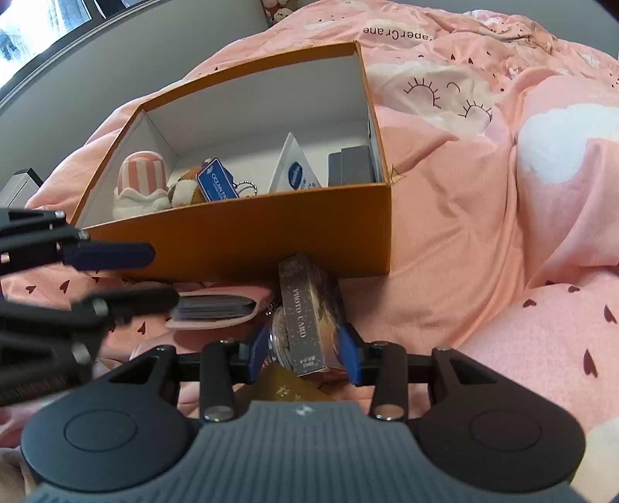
Farther one, the blue tag at pixel x=211, y=182 or the pink card holder at pixel x=217, y=308?
A: the pink card holder
B: the blue tag
B
Can you estimate how far the orange box at pixel x=248, y=240 is from the blue tag at pixel x=211, y=182?
A: 7.2 cm
B: 4.5 cm
C: 11.6 cm
D: 18.8 cm
C
What's the distance from my viewpoint to the striped pink cup at pixel x=141, y=174?
A: 13.3 cm
B: 25.6 cm
B
Is the rumpled pink duvet at pixel x=484, y=217 or is the white packet at pixel x=294, y=166 the farther one from the camera?
A: the rumpled pink duvet
B: the white packet
A
How far back from the lens is the point at x=284, y=323?
A: 39.9 cm
B: 19.5 cm
B
What is the direct line distance between the point at x=358, y=185 and the white packet at pixel x=294, y=166?
A: 14.8 cm
B: 9.2 cm
C: 5.8 cm
D: 23.6 cm
C
Estimate how far from the lens the gold card at pixel x=282, y=389 is.
A: 15.6 cm
B: 9.4 cm
C: 5.6 cm
A
Depth-wise, which is further back, the point at x=267, y=112 or the orange box at pixel x=248, y=240?
A: the orange box at pixel x=248, y=240
B: the point at x=267, y=112
B
